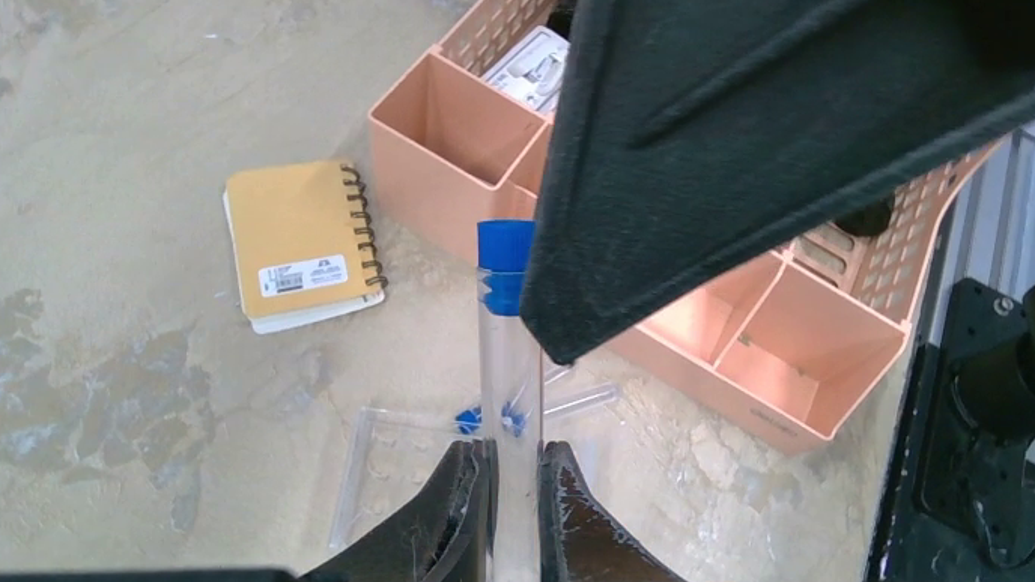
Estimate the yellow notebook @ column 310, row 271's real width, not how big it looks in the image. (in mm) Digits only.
81
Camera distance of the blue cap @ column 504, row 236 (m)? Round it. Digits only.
0.12
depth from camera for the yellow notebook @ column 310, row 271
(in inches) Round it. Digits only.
15
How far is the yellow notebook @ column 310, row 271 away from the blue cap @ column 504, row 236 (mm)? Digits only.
309
